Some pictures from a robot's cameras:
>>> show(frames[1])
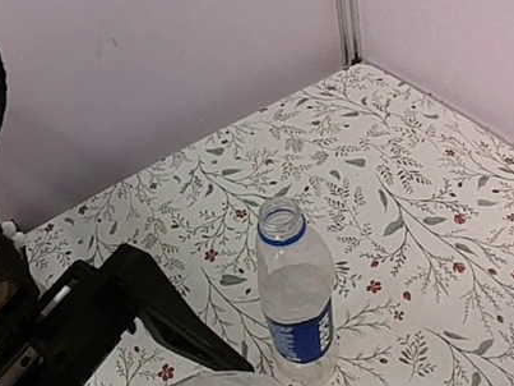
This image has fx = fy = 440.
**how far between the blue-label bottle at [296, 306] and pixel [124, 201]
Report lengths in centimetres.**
Estimated: 43.0 centimetres.

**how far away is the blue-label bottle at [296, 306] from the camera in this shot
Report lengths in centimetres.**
Its depth is about 29.8 centimetres.

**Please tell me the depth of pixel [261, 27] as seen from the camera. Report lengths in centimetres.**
That's 73.8 centimetres.

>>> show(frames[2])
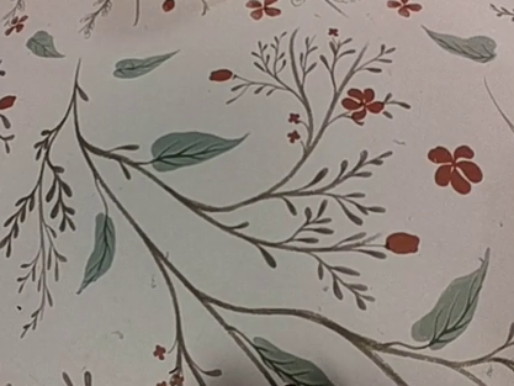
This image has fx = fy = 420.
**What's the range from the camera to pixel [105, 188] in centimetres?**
Estimated at 13.5 centimetres.

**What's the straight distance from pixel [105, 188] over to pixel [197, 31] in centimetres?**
Somewhere around 7.0 centimetres.

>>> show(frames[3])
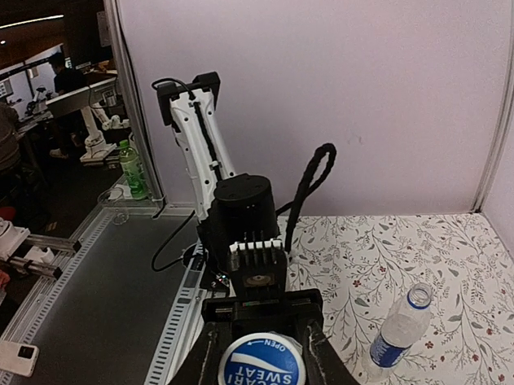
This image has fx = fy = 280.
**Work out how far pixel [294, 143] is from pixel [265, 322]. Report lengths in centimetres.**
Estimated: 56.2 centimetres.

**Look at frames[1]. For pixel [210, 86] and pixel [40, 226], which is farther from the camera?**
I think pixel [210, 86].

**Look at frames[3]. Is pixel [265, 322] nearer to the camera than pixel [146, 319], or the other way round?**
Pixel [265, 322], it seems.

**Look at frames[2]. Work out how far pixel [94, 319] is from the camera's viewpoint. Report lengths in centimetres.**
11.8 centimetres, roughly.

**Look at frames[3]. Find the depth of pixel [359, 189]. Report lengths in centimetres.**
The depth is 75.0 centimetres.

